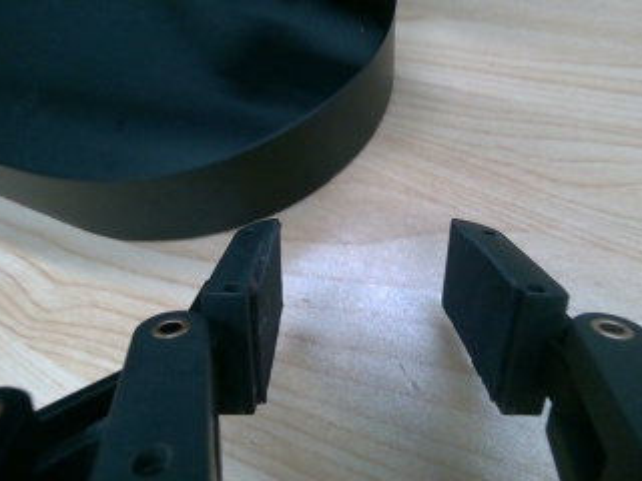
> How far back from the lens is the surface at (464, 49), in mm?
171 mm.
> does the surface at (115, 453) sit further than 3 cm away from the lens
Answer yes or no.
Yes.
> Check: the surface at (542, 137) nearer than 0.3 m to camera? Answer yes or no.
Yes.
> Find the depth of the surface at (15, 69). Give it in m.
0.195 m.
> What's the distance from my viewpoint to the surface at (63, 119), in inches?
6.8 in.
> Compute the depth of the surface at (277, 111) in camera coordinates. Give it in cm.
16.1 cm.
